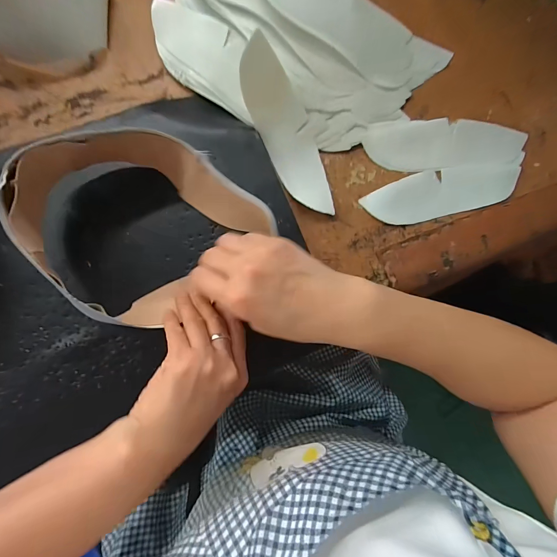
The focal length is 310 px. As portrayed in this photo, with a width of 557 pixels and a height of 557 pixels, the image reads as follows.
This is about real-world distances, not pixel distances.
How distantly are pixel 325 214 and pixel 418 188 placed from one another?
0.402 feet

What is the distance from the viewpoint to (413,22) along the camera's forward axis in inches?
16.54

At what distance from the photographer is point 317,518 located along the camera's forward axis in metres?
0.18

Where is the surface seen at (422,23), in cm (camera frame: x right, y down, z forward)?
(19.4, -34.3, 41.9)

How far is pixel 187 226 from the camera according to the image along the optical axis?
32.4 cm

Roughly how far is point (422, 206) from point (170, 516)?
1.555 ft

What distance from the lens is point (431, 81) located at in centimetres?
39.3

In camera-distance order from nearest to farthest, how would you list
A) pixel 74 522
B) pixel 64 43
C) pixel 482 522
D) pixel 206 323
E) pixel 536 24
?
pixel 482 522 < pixel 74 522 < pixel 206 323 < pixel 64 43 < pixel 536 24

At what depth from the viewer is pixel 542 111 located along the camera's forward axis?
41.0 centimetres

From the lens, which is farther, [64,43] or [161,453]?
[64,43]

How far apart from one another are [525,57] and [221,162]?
0.43m

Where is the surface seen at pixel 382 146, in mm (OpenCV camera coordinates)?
(125, -159, 374)

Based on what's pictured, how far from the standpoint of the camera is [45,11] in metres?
0.31

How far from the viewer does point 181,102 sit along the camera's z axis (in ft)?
1.17

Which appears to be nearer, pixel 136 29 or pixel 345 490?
pixel 345 490

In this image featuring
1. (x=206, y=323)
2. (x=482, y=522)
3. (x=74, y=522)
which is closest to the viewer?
(x=482, y=522)

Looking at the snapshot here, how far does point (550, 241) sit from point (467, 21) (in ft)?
2.47

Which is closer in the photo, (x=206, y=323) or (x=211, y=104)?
(x=206, y=323)

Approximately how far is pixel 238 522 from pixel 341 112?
0.40 m

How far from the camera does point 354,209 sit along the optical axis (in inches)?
14.53

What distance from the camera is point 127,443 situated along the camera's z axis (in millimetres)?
220

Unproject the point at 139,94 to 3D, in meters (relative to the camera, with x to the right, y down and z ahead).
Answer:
(-0.159, -0.211, 0.357)

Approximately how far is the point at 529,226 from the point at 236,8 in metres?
0.41
